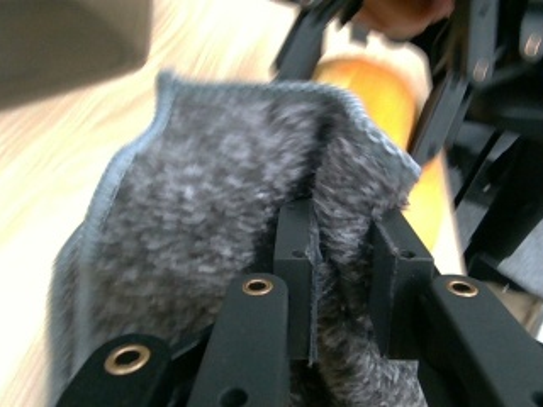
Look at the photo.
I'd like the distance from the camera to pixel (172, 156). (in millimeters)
108 millimeters.
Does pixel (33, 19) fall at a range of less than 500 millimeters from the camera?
Yes.
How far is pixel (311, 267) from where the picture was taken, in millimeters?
79 millimeters.
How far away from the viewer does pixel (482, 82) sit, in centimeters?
12.9 centimeters.
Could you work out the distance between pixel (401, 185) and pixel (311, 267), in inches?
1.3 inches.
